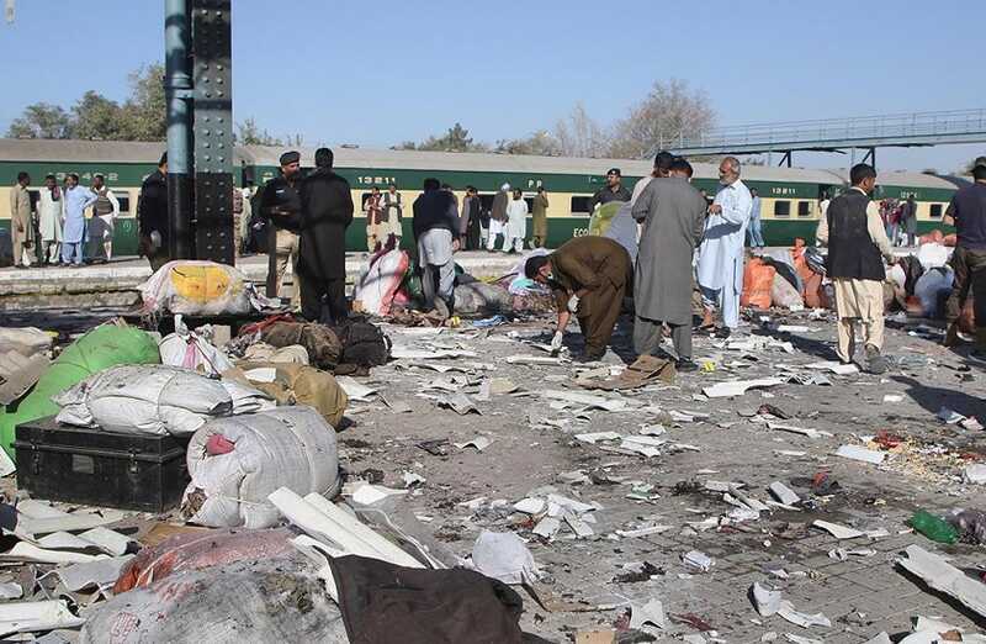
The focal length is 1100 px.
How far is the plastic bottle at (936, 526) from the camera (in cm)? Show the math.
Edges: (907, 519), (959, 539)
Physical span ≈ 27.6 cm
Span in pixels = √((959 − 907)² + (539 − 519)²) = 56 px
Depth = focal length × physical span ÷ span in pixels = 1100 × 27.6 ÷ 56 = 542.1 cm
